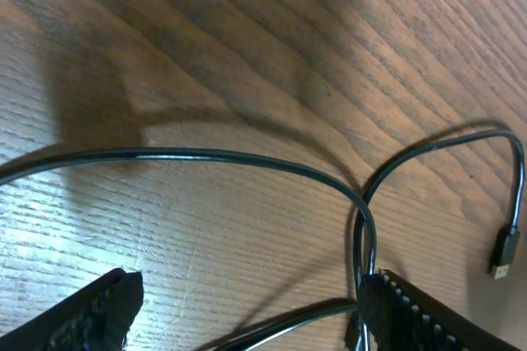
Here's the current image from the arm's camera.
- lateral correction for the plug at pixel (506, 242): Right
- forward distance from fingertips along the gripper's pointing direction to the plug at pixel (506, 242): 0.116 meters
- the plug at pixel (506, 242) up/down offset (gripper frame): 0.074 meters down
